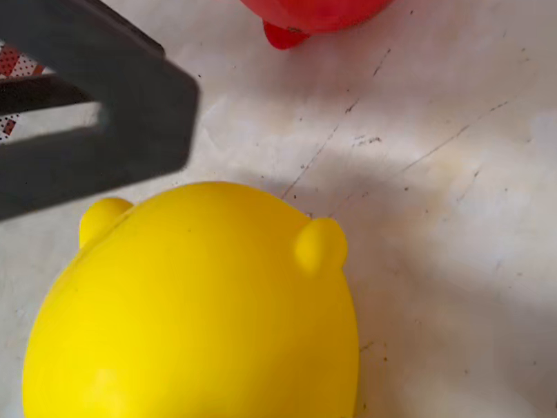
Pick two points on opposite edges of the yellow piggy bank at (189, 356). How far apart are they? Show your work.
Physical size ≈ 9.6 cm
Edges: (29, 345), (357, 368)
Apparent size = √((357 - 29)² + (368 - 345)²) = 329 px
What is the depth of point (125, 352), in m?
0.12
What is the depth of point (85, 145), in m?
0.07
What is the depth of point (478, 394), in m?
0.15
